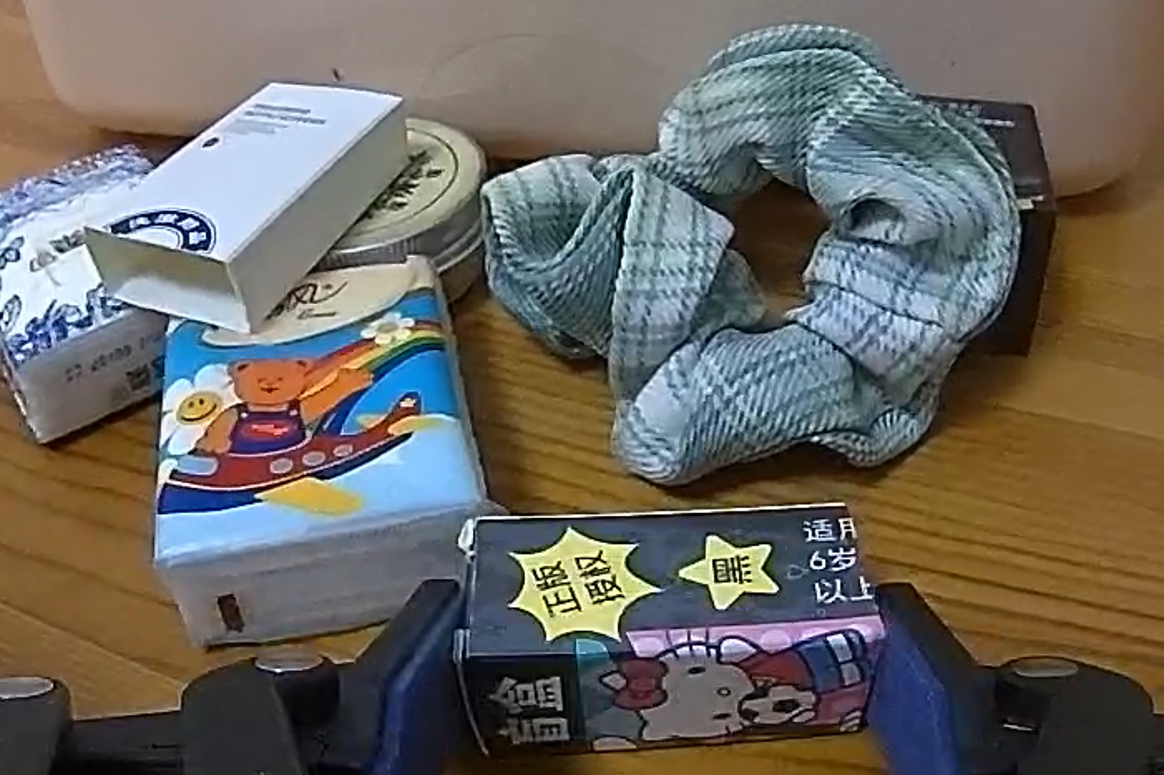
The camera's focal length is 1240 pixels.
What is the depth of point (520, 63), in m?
0.243
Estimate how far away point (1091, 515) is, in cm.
19.0
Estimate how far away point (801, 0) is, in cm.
22.6
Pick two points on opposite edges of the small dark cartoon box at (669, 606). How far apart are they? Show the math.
True size ≈ 2.8 cm
Opposite edges: (667, 513), (674, 747)
Size in pixels = √((674 − 667)² + (747 − 513)²) = 234 px
